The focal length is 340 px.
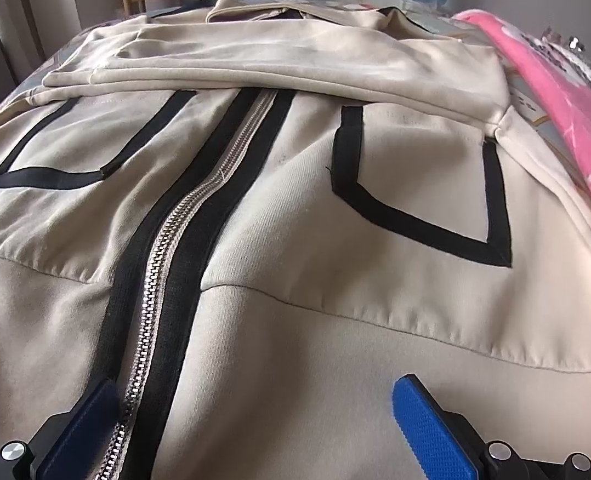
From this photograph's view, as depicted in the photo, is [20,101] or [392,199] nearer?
[392,199]

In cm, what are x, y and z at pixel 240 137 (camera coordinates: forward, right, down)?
(20.4, -3.3, -6.5)

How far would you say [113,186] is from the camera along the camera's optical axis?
0.150 meters

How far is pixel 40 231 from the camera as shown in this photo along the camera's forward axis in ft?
0.411

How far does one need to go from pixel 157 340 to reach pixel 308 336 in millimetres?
55

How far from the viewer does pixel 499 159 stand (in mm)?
214

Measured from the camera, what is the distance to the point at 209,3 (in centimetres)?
36.2

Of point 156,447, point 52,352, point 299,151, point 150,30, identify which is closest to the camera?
point 156,447

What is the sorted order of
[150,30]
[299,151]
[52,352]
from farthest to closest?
1. [150,30]
2. [299,151]
3. [52,352]

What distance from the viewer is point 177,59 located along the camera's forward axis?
9.26 inches

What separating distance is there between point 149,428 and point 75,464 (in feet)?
0.104

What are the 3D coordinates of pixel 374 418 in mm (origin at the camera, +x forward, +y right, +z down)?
(106, 30, 63)

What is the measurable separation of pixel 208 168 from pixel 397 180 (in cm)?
10.4

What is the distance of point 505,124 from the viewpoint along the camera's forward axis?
210 mm

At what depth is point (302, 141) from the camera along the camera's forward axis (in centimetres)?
19.9

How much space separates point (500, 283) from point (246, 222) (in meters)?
0.128

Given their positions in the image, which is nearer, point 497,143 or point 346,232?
point 346,232

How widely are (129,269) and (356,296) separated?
93mm

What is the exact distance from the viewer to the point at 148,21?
34.6cm

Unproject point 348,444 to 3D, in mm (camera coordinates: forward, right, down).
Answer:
(100, 20, 70)

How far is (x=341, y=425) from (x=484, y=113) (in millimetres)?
238

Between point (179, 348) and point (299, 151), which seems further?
point (299, 151)

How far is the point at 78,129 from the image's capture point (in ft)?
0.615
